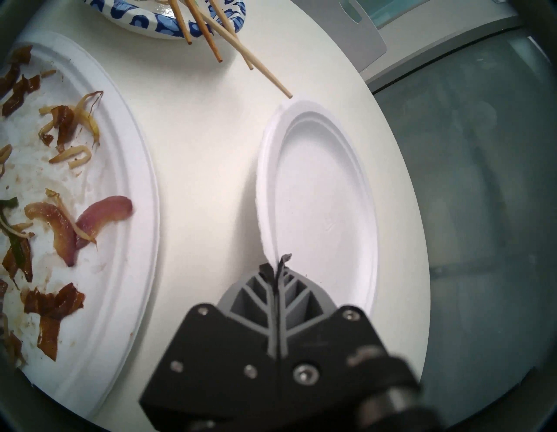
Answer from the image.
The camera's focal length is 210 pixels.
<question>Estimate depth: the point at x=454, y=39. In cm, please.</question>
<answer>66.2</answer>
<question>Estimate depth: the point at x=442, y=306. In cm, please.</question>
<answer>52.0</answer>
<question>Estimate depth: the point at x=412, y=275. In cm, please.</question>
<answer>41.5</answer>
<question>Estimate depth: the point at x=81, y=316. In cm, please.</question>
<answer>8.8</answer>
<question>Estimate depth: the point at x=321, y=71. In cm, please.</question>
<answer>35.4</answer>
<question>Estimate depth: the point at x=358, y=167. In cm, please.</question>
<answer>26.9</answer>
